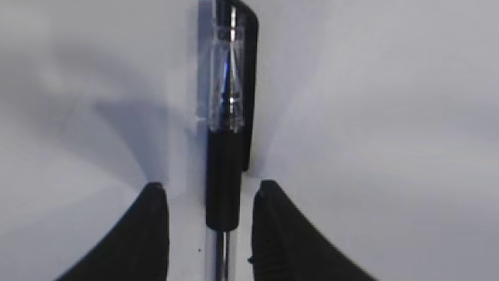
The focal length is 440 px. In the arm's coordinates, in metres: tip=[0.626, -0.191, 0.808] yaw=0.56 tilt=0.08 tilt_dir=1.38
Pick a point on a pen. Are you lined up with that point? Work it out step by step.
Pen: pixel (227, 83)
Going straight down, the gripper lands at: (206, 180)
Error right in the picture ≈ 0.006 m
Error up in the picture ≈ 0.029 m
Picture right, in the arm's axes = (cos(yaw), sin(yaw)) = (cos(0.56), sin(0.56)) = (0.847, 0.531)
Picture up, in the arm's axes = (-sin(yaw), cos(yaw)) = (-0.531, 0.847)
Move = error right × picture right + error up × picture up = 0.006 × (0.847, 0.531) + 0.029 × (-0.531, 0.847) = (-0.010, 0.028) m
Goal = tip + move = (0.626, -0.191) + (-0.010, 0.028) = (0.616, -0.163) m
Distance to move = √((-0.010)² + 0.028²) = 0.030 m
Lined up (within 0.02 m)? 0.030 ≥ 0.02, so no
